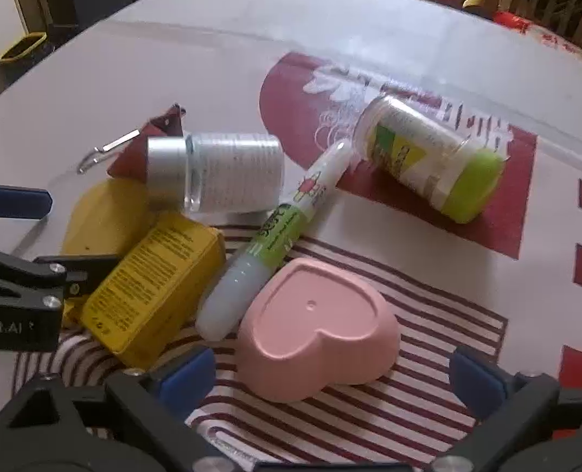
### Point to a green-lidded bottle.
429,157

